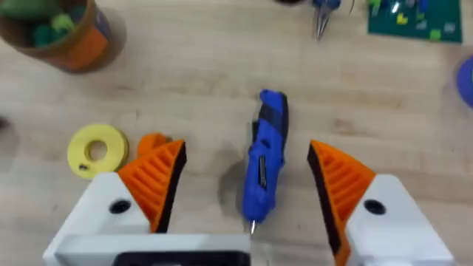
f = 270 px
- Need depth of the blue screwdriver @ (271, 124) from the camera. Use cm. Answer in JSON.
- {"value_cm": 41.1}
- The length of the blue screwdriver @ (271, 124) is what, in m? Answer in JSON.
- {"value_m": 0.199}
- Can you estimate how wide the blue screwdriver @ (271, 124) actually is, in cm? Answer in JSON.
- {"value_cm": 5.0}
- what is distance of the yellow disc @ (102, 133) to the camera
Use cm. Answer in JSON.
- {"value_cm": 43.1}
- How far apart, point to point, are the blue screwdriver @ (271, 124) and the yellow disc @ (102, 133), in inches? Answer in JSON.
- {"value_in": 10.6}
